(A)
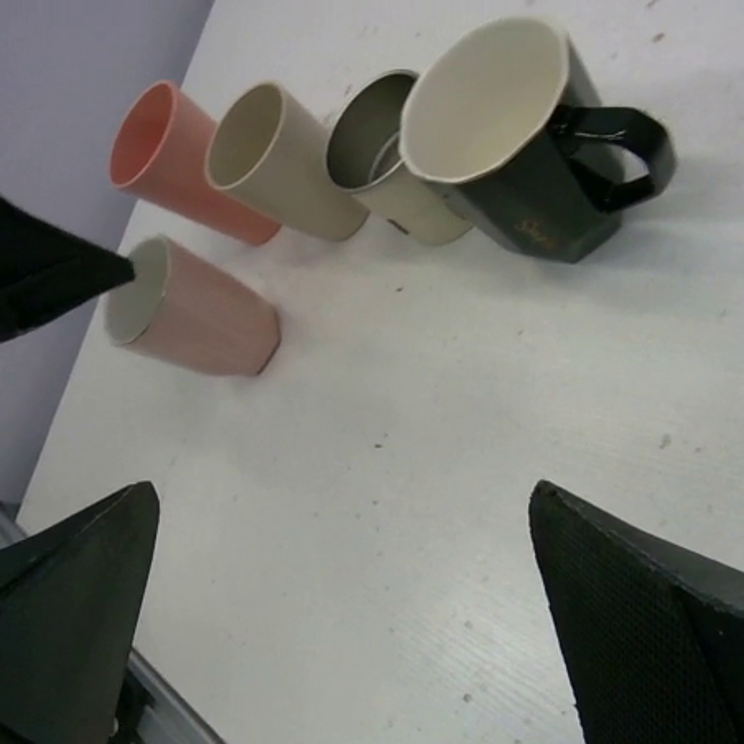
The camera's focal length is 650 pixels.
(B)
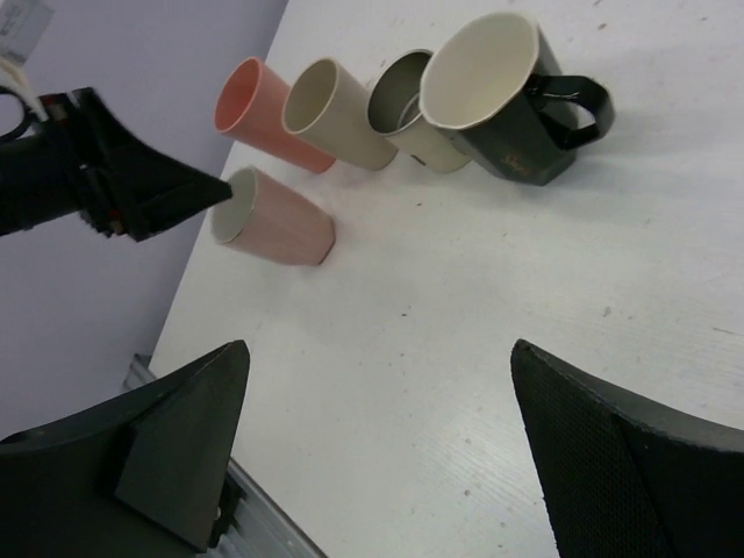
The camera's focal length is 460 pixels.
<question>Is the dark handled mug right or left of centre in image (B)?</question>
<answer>Right.</answer>
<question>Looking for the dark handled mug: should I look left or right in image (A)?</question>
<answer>Right.</answer>
